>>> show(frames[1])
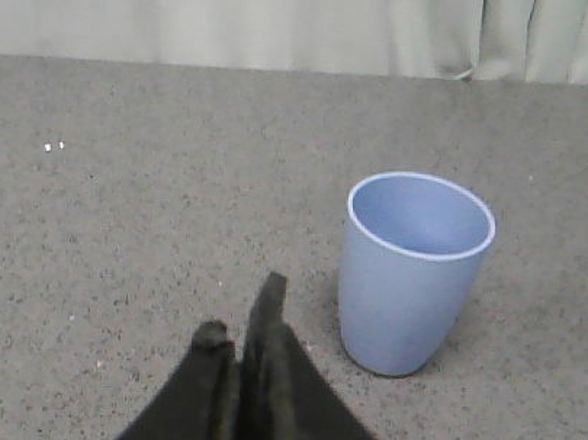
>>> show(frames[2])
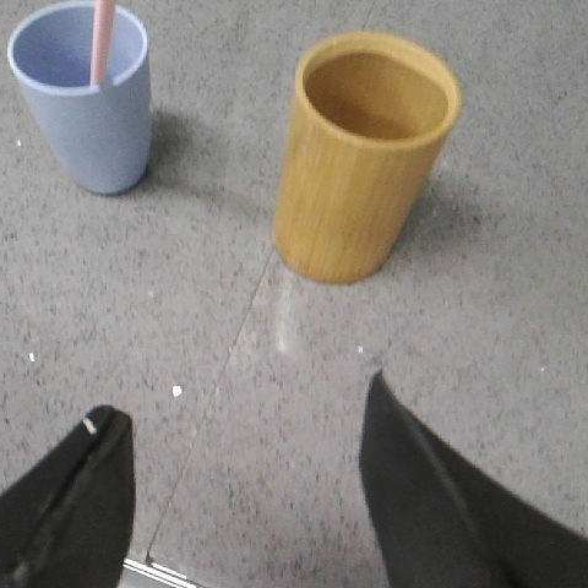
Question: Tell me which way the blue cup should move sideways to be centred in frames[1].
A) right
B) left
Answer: B

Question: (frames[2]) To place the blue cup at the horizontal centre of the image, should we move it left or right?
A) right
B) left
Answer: A

